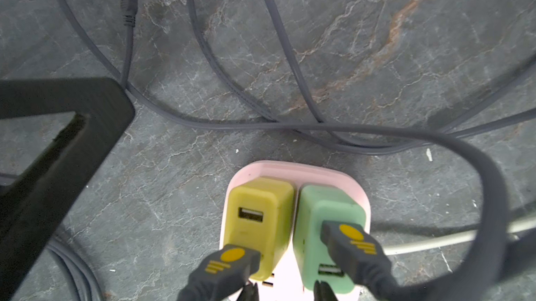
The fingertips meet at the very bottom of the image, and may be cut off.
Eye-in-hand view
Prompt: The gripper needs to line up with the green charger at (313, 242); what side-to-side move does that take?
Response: 1.1 cm to the right

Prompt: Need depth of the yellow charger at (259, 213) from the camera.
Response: 11.0 cm

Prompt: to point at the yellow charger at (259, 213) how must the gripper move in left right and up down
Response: 1.4 cm to the left / 1.8 cm up

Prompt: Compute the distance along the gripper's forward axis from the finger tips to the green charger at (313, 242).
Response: 1.7 cm

